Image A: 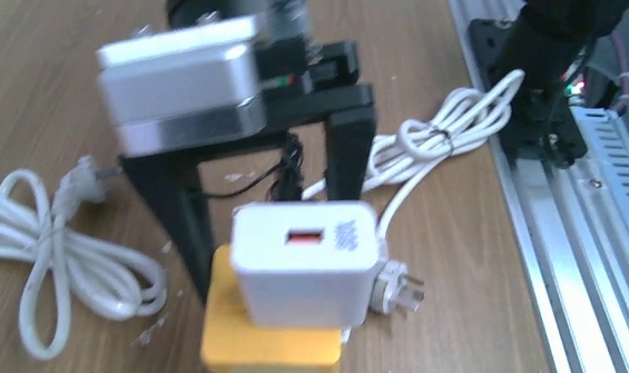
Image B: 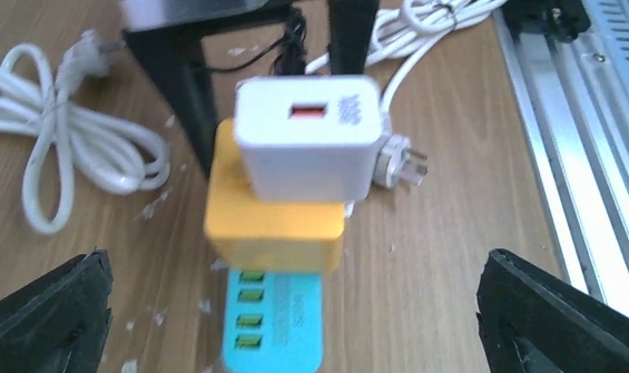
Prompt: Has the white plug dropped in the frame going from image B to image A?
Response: yes

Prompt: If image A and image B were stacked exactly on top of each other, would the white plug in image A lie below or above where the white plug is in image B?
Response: below

